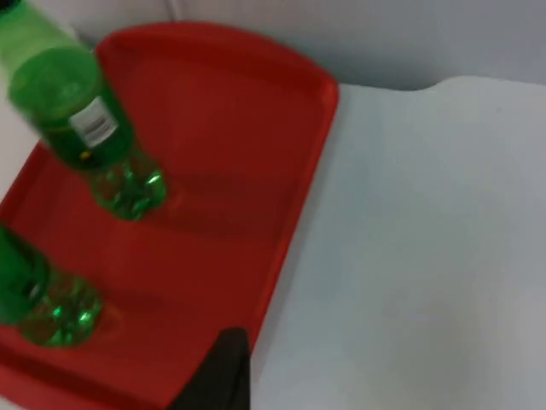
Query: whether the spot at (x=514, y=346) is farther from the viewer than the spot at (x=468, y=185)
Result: no
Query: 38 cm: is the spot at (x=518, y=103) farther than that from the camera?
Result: yes
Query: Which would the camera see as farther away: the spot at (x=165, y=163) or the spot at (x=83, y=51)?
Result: the spot at (x=165, y=163)
